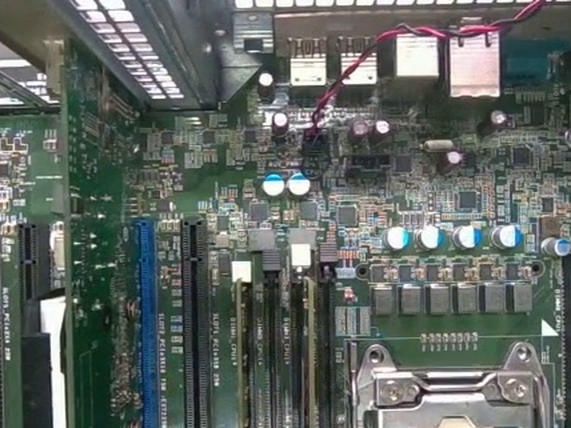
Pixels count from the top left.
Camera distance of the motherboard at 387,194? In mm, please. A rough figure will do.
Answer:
approx. 203 mm
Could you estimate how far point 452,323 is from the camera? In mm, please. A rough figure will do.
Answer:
approx. 199 mm
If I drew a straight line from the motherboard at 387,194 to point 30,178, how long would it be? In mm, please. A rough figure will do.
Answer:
approx. 137 mm
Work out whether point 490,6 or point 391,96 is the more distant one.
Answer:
point 391,96
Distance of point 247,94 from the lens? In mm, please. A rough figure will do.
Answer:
approx. 206 mm
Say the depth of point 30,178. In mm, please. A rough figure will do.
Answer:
approx. 203 mm
